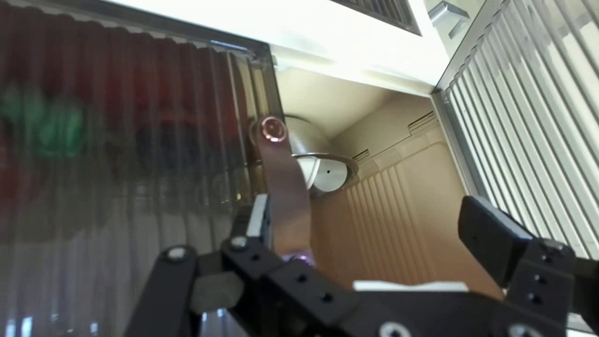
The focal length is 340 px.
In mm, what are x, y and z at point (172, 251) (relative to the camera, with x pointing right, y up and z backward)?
(-39, -25, -106)

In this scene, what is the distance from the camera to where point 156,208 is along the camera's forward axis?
15.1 centimetres

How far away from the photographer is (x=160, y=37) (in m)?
0.183

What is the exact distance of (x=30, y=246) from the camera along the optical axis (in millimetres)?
123

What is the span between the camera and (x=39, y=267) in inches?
4.80

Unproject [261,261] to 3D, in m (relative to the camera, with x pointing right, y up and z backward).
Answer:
(-0.012, -0.028, -0.106)

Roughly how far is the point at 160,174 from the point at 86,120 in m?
0.037

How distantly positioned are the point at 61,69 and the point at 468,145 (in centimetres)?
30.3

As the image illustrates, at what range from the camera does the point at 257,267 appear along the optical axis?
0.103m

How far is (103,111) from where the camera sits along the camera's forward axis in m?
0.154

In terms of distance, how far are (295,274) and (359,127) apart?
1.282 feet

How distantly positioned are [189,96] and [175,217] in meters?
0.065

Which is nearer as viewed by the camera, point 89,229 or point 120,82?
point 89,229

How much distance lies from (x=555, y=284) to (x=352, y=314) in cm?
5.7

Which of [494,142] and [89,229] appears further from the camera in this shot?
[494,142]

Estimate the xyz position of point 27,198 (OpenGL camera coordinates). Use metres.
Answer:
(-0.101, -0.010, -0.127)

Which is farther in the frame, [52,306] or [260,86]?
[260,86]

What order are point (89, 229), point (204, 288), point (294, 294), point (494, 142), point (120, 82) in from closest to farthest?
point (294, 294) → point (204, 288) → point (89, 229) → point (120, 82) → point (494, 142)

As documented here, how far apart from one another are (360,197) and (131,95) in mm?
357

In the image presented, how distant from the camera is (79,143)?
0.143m

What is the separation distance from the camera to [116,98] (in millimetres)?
159

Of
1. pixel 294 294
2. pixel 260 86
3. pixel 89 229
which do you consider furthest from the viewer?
pixel 260 86

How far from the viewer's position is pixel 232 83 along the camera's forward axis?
0.651ft
